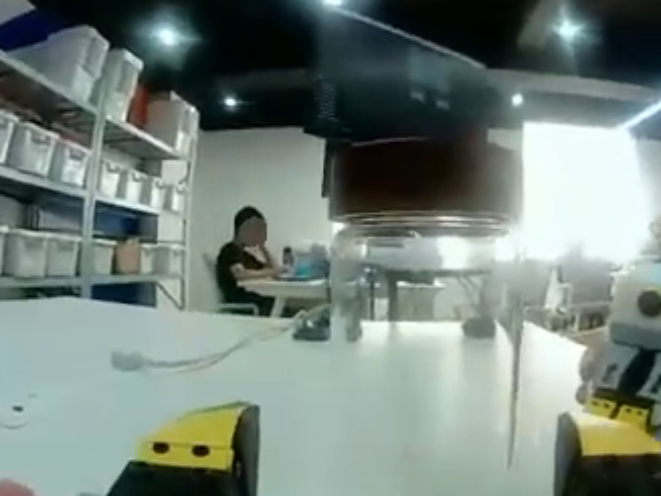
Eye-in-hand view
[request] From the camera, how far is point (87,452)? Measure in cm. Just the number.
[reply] 24.6
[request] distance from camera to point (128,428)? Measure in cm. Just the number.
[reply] 29.5
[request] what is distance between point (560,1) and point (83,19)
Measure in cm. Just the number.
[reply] 384.1
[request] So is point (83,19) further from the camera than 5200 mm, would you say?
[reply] No
